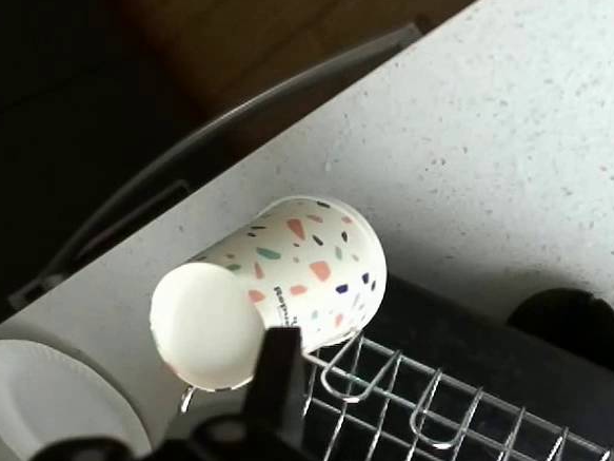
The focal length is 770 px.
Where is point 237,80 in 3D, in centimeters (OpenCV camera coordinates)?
(-14.4, -31.6, 167.4)

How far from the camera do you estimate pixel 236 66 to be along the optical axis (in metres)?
1.660

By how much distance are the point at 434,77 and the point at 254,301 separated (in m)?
0.190

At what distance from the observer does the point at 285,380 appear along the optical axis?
13.4 centimetres

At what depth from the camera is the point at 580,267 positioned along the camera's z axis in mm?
463

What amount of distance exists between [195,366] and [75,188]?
44.02 inches

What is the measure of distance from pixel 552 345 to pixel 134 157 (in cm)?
123.5

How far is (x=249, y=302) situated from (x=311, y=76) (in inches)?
11.18

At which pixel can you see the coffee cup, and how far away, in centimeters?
(279, 276), 36.0 centimeters

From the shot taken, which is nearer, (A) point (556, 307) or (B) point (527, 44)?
(B) point (527, 44)

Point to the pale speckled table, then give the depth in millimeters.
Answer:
(527,157), 449 millimeters

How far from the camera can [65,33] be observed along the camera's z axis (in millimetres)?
1544

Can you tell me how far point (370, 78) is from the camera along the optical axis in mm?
473

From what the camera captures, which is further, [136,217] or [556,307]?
[136,217]

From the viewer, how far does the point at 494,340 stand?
43.8 centimetres

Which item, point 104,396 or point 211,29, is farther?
point 211,29

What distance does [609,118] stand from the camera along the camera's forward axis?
1.366 ft

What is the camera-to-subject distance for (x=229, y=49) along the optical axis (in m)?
1.646

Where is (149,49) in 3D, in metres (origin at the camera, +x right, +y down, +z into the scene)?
(-0.335, -0.387, 1.713)
